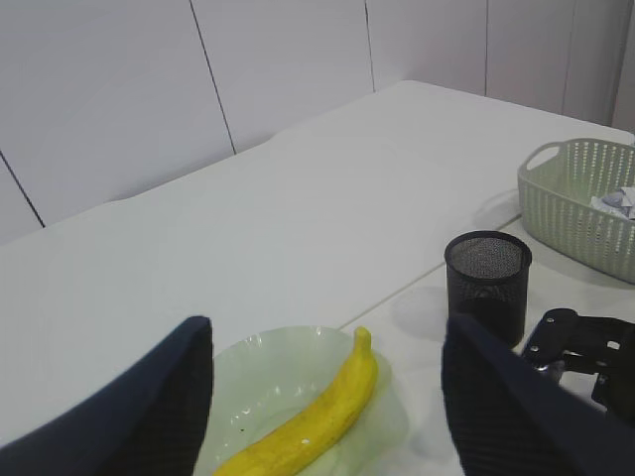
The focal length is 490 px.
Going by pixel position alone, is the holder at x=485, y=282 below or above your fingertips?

above

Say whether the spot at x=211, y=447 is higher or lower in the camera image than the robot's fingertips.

lower

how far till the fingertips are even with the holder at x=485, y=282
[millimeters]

approx. 321mm

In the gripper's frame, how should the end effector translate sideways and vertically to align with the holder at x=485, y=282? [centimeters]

right 15.7cm, down 15.2cm

